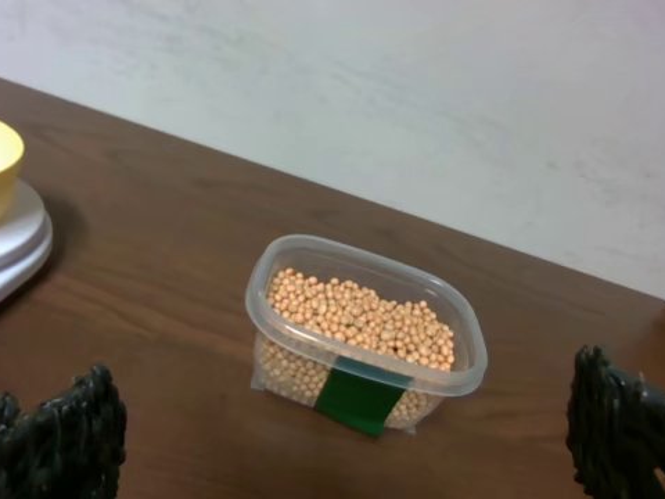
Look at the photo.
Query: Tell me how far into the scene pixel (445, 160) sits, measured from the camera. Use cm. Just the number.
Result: 60.6
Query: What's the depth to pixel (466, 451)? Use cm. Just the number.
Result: 31.2
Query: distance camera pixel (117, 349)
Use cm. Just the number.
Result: 29.4
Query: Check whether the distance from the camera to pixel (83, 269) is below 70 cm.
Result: Yes
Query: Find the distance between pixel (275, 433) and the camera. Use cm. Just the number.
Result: 27.8
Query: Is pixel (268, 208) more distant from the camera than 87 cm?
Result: No
